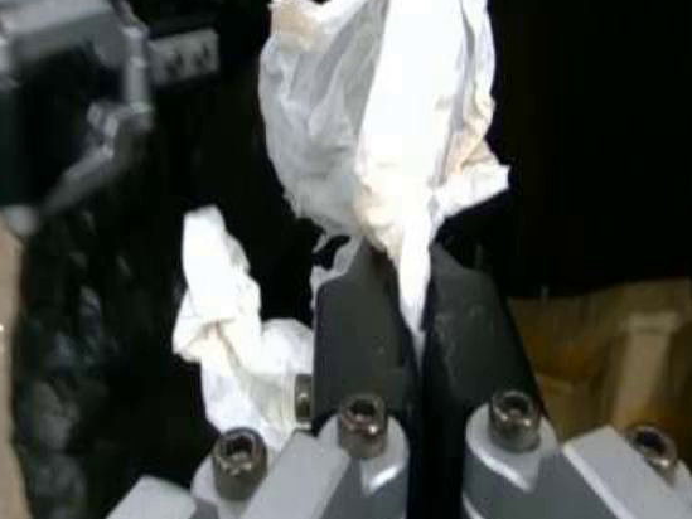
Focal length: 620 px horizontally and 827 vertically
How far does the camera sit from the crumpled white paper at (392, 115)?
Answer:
12.3 centimeters.
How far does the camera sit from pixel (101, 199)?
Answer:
19.8 centimeters.
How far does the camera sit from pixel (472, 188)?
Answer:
13.2 centimeters.
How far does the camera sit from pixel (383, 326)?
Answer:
10.9 centimeters.
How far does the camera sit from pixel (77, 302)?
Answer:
20.0 centimeters.
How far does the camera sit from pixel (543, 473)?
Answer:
8.2 centimeters.
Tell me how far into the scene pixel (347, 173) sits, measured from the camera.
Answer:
13.8 centimeters.
